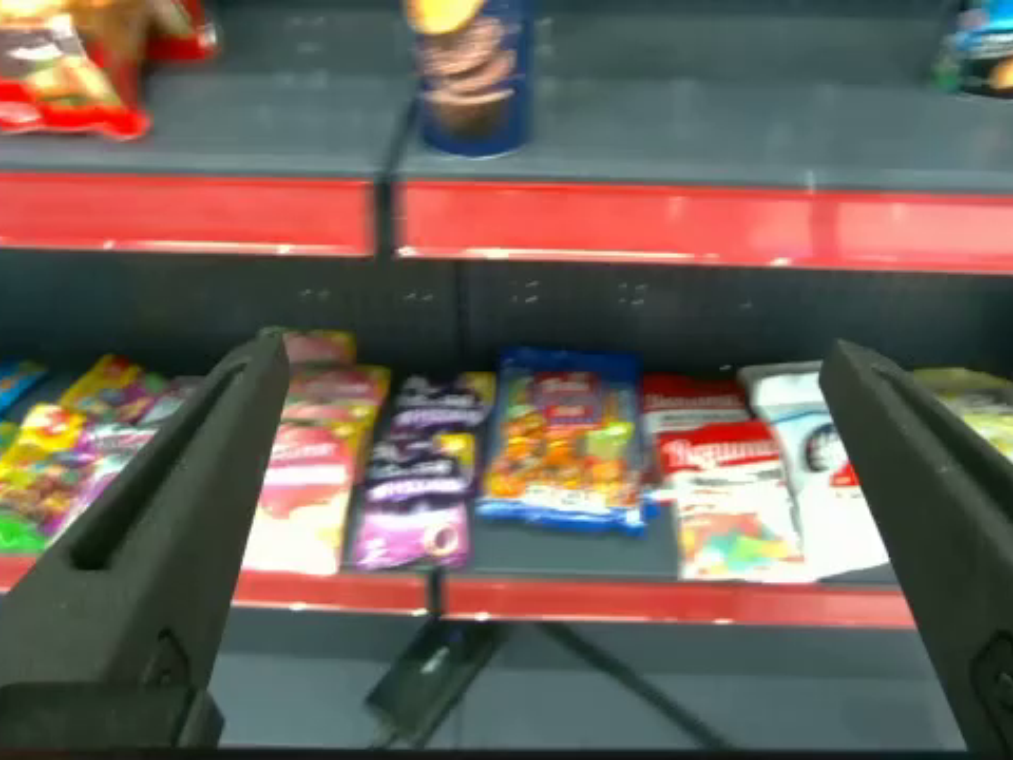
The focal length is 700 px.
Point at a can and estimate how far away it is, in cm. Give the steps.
Pixel: (473, 32)
Opposite edges: (421, 78), (528, 78)
Apparent span = 528 - 421 = 107 px
Physical span ≈ 5.6 cm
Depth = focal length × physical span / apparent span = 700 × 5.6 / 107 = 36.6 cm
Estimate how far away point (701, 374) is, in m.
0.852
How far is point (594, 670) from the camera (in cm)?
98.6
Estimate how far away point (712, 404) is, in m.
0.785
